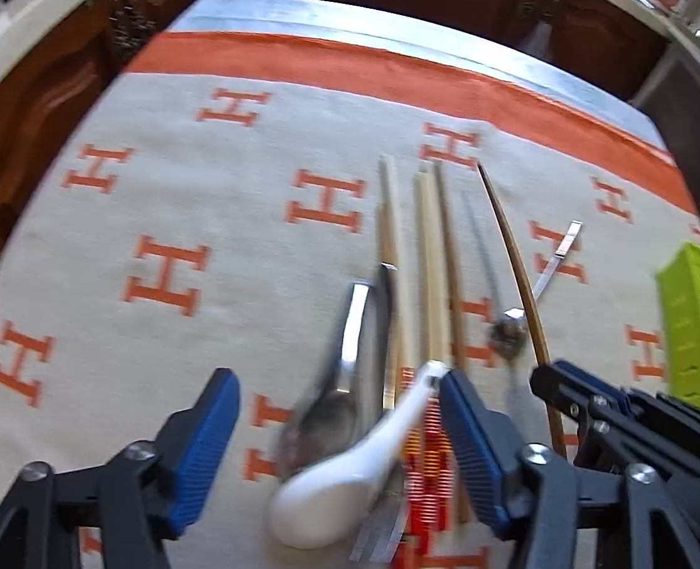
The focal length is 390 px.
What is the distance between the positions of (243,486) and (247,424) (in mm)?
32

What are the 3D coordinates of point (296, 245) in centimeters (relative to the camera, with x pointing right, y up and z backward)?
(-3.2, 2.3, -22.8)

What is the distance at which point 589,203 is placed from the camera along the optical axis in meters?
0.292

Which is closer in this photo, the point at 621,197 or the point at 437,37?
the point at 621,197

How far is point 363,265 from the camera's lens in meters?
0.229

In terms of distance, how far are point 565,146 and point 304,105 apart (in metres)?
0.252

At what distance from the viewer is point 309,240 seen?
0.756ft

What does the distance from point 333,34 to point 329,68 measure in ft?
0.259

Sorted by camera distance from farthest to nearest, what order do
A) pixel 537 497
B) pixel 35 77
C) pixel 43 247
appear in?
pixel 35 77, pixel 43 247, pixel 537 497

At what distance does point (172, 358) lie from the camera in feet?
0.615

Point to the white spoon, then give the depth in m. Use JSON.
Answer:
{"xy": [336, 488], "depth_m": 0.154}

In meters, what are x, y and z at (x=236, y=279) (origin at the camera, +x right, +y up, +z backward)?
(-0.064, 0.003, -0.212)

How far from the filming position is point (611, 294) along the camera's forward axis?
252mm

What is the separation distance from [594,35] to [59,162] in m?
1.079

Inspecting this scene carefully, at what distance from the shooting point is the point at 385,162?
0.872 ft

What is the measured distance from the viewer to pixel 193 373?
18.7cm

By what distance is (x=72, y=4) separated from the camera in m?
0.238

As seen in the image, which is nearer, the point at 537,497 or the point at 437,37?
the point at 537,497
